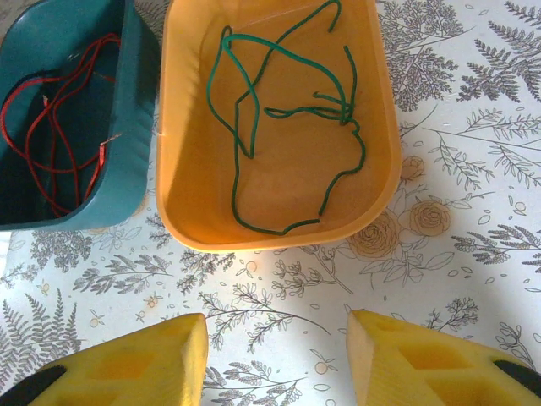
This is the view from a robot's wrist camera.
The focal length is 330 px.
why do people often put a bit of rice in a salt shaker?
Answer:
the rice soaks up moisture so the salt doesn't clump.
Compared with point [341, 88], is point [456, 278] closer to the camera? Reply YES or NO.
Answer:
YES.
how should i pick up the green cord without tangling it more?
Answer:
pinch one loose end and lift slowly
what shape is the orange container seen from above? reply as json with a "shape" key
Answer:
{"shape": "rectangle with rounded corners"}
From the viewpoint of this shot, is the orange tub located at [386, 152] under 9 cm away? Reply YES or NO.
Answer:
NO.
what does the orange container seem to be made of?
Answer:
it looks like it's made of smooth plastic.
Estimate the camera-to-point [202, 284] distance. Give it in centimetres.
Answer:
27.5 cm.
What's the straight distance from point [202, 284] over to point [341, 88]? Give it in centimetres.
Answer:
20.1 cm.
